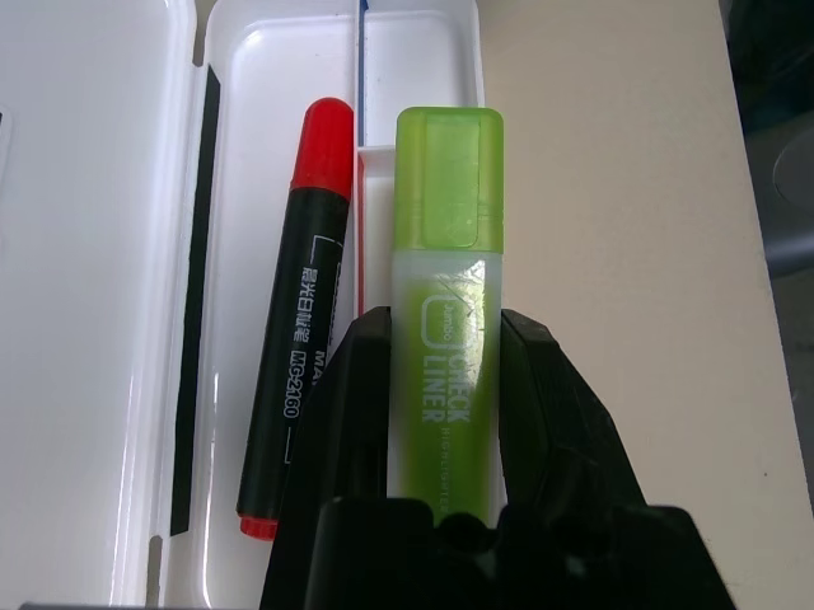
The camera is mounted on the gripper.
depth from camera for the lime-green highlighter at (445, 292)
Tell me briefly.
108 mm, roughly.
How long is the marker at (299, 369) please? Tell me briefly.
126 mm end to end.
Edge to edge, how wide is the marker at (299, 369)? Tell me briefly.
Looks like 18 mm.
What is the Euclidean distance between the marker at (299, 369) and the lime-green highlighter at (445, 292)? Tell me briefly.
approx 47 mm
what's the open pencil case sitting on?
a beige tabletop
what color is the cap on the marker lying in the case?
The cap is red.
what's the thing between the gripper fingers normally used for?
highlighting text
